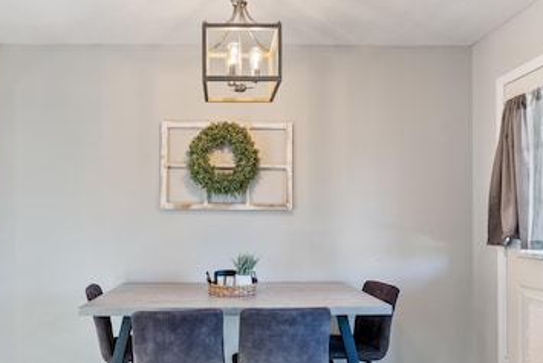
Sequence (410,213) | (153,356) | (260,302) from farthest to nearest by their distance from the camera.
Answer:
(410,213)
(260,302)
(153,356)

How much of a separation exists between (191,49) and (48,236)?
6.01 feet

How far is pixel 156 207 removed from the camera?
11.4ft

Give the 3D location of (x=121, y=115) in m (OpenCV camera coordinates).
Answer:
(-1.18, -0.50, 3.53)

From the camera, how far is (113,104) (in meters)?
3.53

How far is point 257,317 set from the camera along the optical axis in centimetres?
219

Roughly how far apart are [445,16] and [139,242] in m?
2.69

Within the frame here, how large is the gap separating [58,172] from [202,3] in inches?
65.2

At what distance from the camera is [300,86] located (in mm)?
3692

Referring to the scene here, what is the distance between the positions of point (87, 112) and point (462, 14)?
9.06 feet

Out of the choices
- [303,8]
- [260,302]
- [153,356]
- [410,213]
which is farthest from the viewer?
[410,213]

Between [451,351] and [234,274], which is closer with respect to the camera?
[234,274]

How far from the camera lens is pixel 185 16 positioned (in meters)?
3.16

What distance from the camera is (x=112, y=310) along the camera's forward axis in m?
2.30

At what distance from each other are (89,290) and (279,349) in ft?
4.36

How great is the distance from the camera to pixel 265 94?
11.9 ft

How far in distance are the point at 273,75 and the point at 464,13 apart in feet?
5.57

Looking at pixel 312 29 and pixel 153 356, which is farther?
pixel 312 29

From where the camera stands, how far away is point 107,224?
3.43 metres

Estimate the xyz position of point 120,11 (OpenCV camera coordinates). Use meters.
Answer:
(-1.01, -1.11, 3.05)

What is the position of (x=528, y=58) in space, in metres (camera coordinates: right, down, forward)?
(1.62, -0.76, 3.16)

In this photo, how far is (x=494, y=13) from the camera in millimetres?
3292

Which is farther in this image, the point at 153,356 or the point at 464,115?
the point at 464,115
